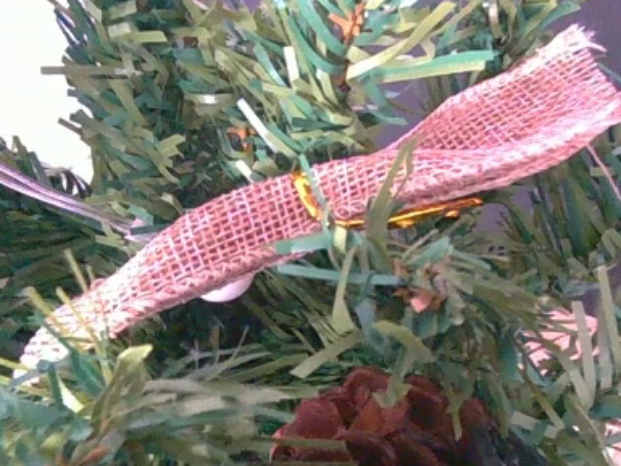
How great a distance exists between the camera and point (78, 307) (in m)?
0.097

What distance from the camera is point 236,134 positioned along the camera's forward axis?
13.5 cm

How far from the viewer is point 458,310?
66mm

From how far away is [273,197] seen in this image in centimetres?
10.6

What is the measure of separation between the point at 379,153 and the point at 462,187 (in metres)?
0.016

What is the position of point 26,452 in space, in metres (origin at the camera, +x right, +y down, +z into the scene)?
(-0.027, 0.021, 0.062)

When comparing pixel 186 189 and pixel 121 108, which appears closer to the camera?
pixel 121 108

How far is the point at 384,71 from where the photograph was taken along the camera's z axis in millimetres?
104

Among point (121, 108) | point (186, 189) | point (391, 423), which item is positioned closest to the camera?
point (391, 423)

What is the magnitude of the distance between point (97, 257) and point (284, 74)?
69 mm

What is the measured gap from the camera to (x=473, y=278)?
7.0 cm

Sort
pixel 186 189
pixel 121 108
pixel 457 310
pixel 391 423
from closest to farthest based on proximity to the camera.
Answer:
pixel 457 310, pixel 391 423, pixel 121 108, pixel 186 189

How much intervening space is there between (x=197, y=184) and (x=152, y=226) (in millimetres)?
14

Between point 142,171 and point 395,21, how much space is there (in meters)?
0.057

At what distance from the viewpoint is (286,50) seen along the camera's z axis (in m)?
0.105

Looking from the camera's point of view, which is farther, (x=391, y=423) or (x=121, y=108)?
(x=121, y=108)

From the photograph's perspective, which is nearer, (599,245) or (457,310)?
(457,310)

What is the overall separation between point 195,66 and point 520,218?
0.265 ft

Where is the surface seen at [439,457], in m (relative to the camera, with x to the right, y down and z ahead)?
(0.018, 0.032, 0.088)

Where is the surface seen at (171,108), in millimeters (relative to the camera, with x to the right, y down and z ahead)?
(-26, -24, 122)

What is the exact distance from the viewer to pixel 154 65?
11.0 centimetres

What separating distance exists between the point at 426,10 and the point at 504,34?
3.8 cm

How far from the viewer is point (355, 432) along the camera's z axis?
87 mm
